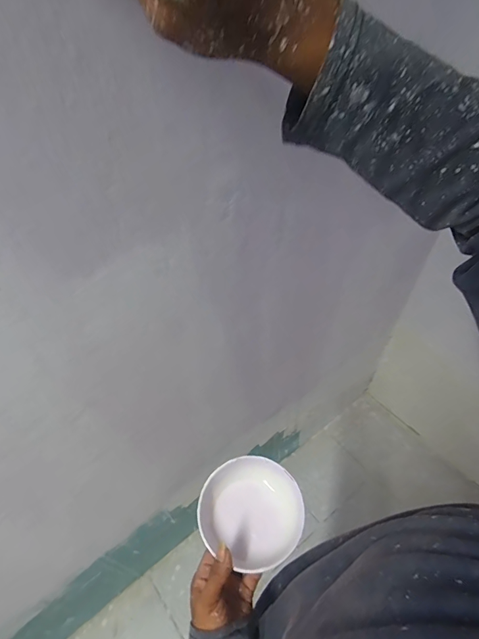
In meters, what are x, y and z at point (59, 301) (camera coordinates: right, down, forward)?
(-0.208, -0.020, 0.422)

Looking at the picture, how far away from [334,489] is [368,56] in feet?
5.20

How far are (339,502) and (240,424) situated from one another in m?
0.67

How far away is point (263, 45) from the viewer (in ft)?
0.77

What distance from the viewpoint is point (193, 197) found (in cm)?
46.7

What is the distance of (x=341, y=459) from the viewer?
1.57 metres

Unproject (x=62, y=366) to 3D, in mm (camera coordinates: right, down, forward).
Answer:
(-233, 63, 474)

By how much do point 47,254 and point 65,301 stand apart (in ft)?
0.20

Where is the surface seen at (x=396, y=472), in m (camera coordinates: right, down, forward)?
(0.668, 0.656, 1.531)

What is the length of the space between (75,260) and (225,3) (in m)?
0.29

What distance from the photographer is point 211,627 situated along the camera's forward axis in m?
0.39

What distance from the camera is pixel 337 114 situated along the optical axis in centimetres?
26.4

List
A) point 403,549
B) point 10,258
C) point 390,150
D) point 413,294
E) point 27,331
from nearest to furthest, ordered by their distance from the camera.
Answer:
point 403,549 → point 390,150 → point 10,258 → point 27,331 → point 413,294

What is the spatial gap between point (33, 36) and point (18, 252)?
18.5 centimetres

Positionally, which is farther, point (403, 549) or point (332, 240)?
point (332, 240)

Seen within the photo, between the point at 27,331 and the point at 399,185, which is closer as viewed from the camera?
the point at 399,185

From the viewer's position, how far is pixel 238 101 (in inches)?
16.23

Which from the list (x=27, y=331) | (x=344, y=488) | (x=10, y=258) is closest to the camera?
(x=10, y=258)

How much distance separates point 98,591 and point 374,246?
142.5 centimetres

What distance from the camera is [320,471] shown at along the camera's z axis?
1544 mm

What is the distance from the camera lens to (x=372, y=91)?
248 mm

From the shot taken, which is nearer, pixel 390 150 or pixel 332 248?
pixel 390 150

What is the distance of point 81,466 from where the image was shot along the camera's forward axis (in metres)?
0.65
